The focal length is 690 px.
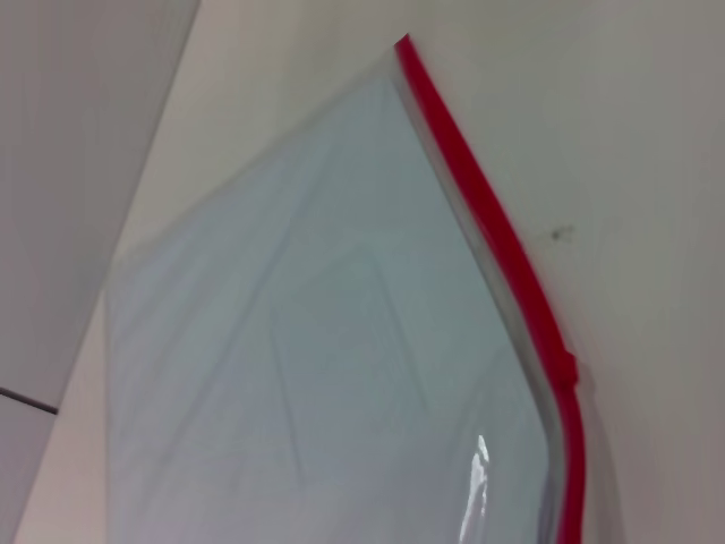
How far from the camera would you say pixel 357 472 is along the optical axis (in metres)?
0.279

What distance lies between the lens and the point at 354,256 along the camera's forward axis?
0.342 meters

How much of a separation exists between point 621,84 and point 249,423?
0.738 feet

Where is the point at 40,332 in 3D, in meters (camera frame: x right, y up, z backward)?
(-0.198, -0.036, -0.438)

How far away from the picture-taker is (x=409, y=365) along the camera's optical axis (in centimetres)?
28.9

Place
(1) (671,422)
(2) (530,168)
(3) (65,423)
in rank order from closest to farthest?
(1) (671,422), (2) (530,168), (3) (65,423)

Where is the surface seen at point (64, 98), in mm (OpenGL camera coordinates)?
(-198, 120, -474)

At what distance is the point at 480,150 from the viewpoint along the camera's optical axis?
12.83 inches

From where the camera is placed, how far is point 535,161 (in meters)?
0.301

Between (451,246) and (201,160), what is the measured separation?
24.2 cm

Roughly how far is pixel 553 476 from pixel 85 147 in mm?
391

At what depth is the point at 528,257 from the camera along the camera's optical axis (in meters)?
0.279

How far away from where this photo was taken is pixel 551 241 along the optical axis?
27.7 cm

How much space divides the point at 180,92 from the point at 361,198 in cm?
26.6

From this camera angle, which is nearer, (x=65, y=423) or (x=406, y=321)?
(x=406, y=321)

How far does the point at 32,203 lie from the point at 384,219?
0.243m

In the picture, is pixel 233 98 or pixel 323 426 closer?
pixel 323 426

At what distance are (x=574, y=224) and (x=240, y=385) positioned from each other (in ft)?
0.588

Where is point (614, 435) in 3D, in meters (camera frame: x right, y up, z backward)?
(0.084, -0.052, -0.226)

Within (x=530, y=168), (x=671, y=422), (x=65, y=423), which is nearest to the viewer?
(x=671, y=422)

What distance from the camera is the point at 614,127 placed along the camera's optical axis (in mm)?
284

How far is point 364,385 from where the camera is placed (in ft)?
0.978
